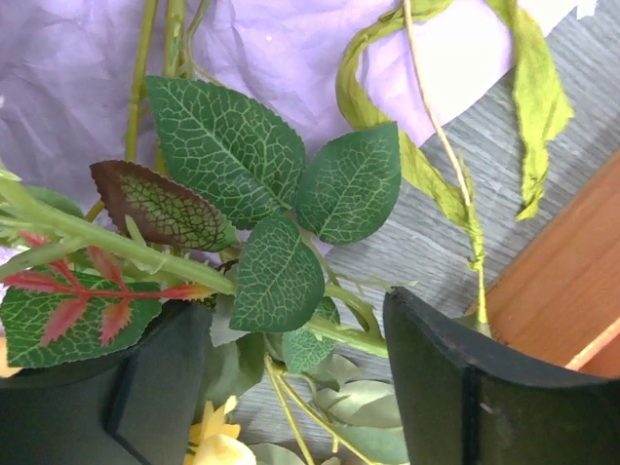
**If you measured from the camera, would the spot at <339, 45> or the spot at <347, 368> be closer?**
the spot at <339, 45>

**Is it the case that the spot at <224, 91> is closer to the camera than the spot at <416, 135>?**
yes

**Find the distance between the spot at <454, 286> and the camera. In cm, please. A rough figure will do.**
19 cm

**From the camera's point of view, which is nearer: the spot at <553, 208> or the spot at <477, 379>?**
the spot at <477, 379>

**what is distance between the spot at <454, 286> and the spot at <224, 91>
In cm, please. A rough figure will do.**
13 cm

